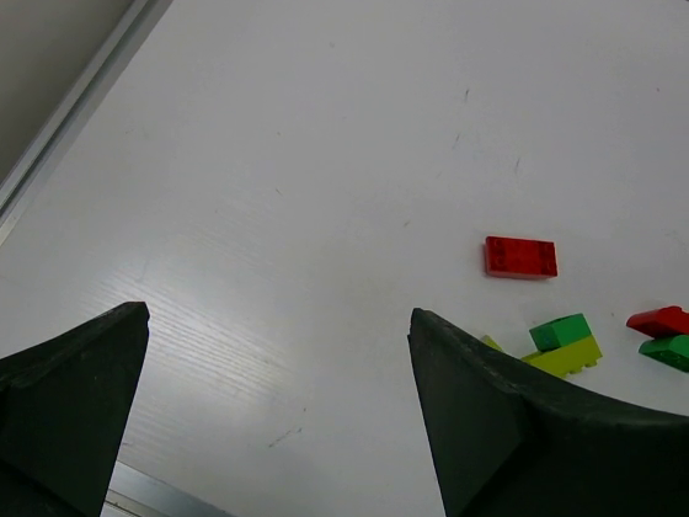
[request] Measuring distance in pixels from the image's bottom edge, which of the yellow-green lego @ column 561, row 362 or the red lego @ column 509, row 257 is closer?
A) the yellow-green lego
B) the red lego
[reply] A
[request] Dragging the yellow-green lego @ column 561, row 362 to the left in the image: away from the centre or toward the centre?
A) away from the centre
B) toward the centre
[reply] B
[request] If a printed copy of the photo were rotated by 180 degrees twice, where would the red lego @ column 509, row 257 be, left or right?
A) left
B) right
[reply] B
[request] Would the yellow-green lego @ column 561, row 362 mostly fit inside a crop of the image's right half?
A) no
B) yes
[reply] B
